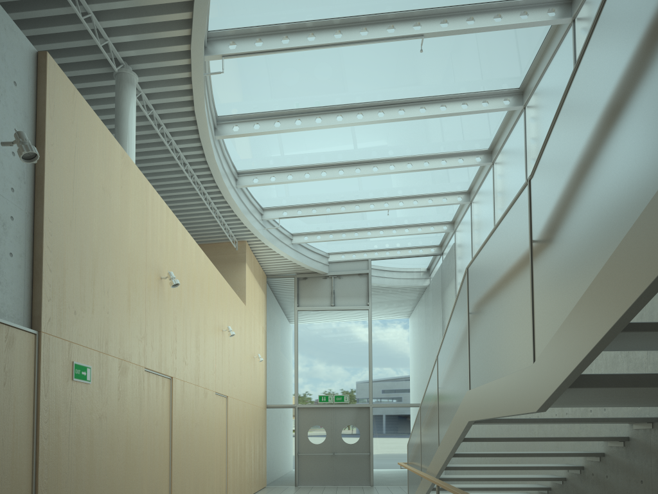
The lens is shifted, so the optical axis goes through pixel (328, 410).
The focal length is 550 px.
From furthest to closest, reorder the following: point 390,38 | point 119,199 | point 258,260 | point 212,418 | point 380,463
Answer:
point 380,463 → point 258,260 → point 212,418 → point 390,38 → point 119,199

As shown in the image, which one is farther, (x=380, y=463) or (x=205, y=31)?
(x=380, y=463)

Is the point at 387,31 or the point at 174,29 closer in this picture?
the point at 174,29

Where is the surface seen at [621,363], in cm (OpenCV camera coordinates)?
(270, -43, 503)

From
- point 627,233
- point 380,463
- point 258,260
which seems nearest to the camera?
point 627,233

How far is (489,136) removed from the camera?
8.99 m

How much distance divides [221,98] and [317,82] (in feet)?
4.37

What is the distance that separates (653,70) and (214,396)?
25.6 ft

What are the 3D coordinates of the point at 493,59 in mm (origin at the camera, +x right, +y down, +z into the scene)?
(2125, -4523, 7040)

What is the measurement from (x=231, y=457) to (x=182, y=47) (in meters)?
6.47

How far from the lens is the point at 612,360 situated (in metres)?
5.21

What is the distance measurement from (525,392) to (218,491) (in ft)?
23.2

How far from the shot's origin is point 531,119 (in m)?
7.55

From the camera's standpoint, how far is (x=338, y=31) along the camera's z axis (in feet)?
20.4

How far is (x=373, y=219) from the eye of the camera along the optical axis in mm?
12398

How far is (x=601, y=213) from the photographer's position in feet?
6.88

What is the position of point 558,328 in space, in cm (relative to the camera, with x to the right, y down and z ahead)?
(106, -38, 253)

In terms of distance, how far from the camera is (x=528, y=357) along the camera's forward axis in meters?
2.95

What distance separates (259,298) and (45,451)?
400 inches

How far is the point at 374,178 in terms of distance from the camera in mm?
10261

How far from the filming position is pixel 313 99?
24.9ft

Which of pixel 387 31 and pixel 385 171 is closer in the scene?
pixel 387 31

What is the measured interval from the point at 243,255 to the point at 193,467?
5867 millimetres
